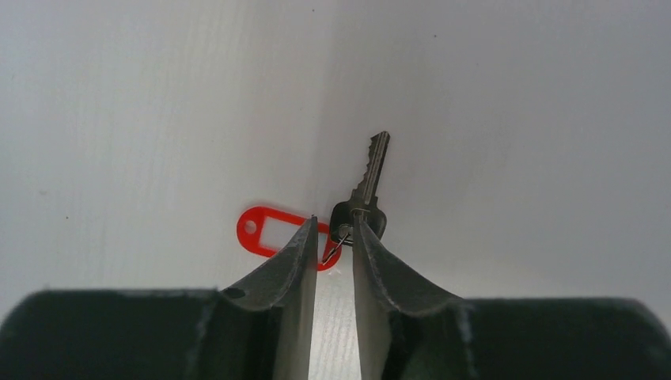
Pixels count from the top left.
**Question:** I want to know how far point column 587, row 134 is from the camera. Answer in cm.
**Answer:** 14.3cm

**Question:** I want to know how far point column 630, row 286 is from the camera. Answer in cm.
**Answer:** 15.0cm

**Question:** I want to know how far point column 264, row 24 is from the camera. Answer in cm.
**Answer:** 14.8cm

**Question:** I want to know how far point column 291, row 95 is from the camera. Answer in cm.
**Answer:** 15.1cm

